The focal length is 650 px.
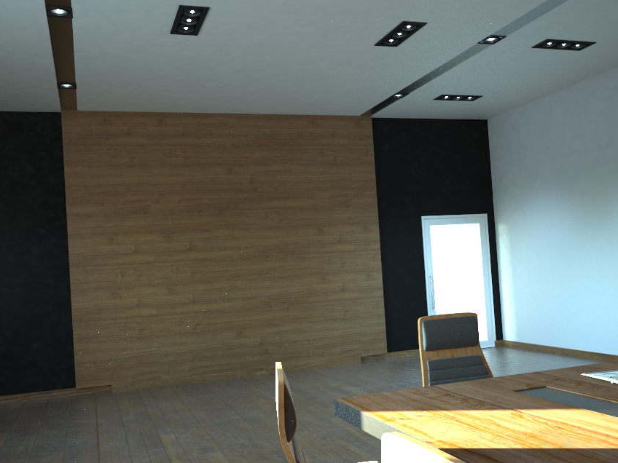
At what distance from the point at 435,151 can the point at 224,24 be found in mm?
5241

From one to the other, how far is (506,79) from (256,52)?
11.4 ft

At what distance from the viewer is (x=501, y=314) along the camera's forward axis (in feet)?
34.4

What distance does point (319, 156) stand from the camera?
31.4 ft

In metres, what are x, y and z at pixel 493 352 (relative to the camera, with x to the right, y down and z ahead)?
(2.81, 1.85, 9.77)

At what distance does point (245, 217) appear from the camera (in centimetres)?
913

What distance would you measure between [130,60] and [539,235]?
6.25 metres

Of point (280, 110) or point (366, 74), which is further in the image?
point (280, 110)

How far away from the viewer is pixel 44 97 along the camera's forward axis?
780cm

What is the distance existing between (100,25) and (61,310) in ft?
13.4

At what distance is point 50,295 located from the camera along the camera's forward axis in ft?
27.3

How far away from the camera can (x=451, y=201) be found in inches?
408

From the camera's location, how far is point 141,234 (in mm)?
8641

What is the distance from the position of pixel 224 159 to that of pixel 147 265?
182 centimetres

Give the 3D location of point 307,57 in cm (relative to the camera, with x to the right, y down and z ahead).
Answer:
(-2, -187, 697)

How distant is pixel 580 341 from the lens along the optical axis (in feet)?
29.0

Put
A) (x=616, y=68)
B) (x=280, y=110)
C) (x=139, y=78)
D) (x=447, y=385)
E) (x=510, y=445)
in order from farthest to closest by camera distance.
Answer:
(x=280, y=110) → (x=616, y=68) → (x=139, y=78) → (x=447, y=385) → (x=510, y=445)

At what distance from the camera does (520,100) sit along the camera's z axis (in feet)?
31.3

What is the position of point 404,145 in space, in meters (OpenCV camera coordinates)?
(1.49, -1.34, 10.14)

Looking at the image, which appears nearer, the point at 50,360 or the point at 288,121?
the point at 50,360

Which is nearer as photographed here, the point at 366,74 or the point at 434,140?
the point at 366,74

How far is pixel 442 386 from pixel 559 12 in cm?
437

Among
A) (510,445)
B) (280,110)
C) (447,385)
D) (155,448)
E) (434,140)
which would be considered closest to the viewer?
(510,445)
